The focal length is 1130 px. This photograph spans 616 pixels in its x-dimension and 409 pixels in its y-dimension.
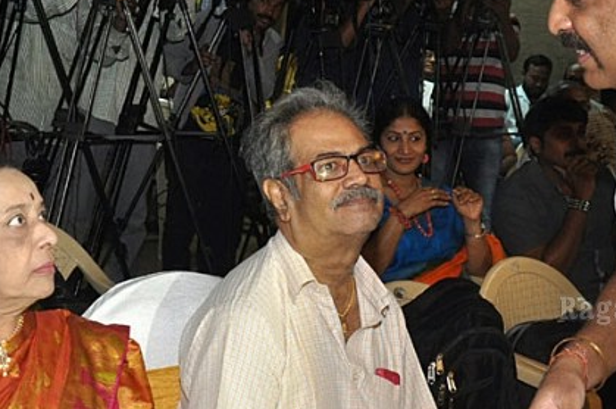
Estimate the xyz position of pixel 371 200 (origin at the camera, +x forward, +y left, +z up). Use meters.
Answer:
(1.91, -0.10, 0.01)

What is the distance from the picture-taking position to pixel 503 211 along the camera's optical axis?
393 cm

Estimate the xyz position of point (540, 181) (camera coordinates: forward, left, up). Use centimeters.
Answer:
(394, -78, 7)

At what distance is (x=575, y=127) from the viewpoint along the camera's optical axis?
397cm

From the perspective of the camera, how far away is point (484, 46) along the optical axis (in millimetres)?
5382

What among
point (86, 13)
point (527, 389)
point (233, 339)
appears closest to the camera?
point (233, 339)

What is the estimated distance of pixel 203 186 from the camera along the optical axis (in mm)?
4811

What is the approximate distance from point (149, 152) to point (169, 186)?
0.20 metres

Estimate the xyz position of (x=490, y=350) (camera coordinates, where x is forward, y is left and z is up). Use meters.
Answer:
(2.54, -0.40, -0.32)

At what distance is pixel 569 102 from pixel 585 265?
0.62 metres

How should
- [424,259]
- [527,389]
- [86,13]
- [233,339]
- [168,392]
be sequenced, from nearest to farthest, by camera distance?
[233,339] < [168,392] < [527,389] < [424,259] < [86,13]

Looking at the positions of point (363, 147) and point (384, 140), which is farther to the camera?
point (384, 140)

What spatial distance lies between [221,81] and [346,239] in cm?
333

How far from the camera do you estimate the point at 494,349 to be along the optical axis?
100 inches

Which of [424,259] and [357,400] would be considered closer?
[357,400]

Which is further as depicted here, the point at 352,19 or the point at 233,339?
the point at 352,19

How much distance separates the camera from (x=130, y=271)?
4820 millimetres

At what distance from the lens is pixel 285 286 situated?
1.87 meters

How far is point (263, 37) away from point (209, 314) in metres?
3.69

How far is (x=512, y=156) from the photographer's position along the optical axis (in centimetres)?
598

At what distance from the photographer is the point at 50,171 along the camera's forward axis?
450 centimetres

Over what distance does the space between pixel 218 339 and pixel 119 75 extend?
3357 mm

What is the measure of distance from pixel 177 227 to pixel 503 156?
1.64m
